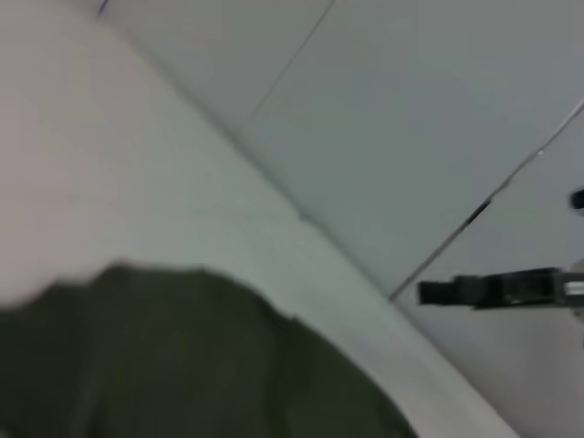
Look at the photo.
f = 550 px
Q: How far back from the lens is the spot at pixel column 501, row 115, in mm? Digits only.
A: 744
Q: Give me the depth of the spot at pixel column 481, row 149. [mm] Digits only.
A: 754
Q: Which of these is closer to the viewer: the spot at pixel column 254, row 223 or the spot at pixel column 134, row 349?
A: spot at pixel column 134, row 349
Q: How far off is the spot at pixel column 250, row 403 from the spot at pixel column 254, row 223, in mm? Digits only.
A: 359
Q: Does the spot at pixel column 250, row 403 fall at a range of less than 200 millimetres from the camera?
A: Nope.
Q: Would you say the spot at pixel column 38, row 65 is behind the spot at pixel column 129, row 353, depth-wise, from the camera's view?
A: Yep.
